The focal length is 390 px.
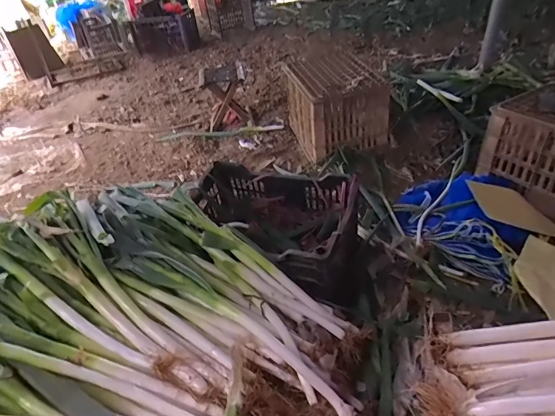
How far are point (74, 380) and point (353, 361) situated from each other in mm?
534

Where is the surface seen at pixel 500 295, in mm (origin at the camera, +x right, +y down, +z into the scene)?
(598, 234, 1039)

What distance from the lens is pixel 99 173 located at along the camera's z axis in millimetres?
1842

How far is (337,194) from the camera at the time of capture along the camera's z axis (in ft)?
3.721

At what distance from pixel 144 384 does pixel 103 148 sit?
170.0 cm

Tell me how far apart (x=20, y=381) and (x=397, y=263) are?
37.46 inches

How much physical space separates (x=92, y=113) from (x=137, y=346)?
2.139 m

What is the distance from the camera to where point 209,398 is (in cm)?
65.3

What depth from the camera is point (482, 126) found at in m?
1.990

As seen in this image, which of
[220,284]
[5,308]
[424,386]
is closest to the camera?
[424,386]

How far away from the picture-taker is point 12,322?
0.693 m

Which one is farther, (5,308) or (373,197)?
(373,197)

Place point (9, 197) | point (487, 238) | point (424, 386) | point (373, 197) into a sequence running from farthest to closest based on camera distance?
point (9, 197) > point (373, 197) > point (487, 238) > point (424, 386)

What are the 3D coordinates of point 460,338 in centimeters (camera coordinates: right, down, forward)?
(29.6, 21.2, 62.8)

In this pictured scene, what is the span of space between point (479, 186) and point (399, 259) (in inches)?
13.04

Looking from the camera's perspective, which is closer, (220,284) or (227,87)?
(220,284)

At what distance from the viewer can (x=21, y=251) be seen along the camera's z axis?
808 millimetres

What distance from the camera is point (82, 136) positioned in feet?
7.253

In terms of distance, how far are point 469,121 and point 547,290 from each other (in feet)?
3.946

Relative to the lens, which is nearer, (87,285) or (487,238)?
(87,285)

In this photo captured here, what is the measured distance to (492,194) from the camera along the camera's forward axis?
3.951 feet

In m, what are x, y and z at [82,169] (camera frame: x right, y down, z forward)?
(-0.943, -0.186, 1.875)

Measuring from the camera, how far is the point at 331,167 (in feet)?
5.217
